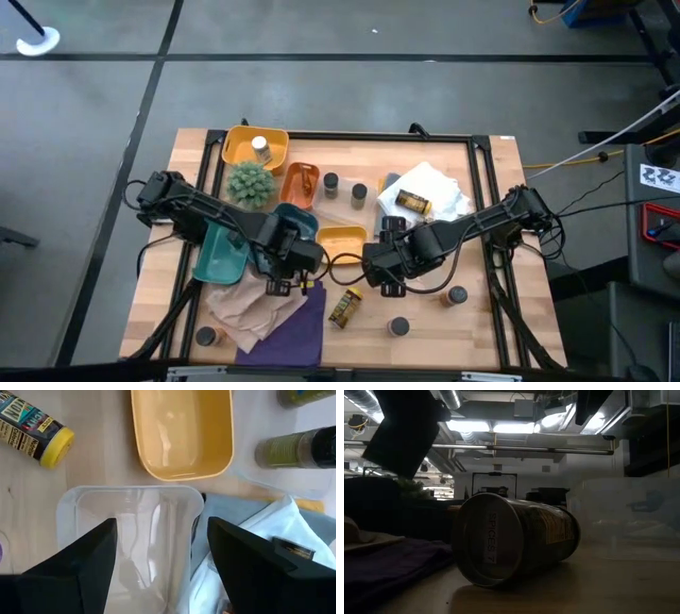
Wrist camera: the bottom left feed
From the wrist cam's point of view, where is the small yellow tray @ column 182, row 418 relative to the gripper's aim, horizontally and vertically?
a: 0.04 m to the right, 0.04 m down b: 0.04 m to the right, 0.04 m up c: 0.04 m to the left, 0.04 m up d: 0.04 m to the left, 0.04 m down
b
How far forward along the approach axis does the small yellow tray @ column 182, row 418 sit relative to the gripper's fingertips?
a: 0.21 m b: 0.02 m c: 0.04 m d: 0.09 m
a
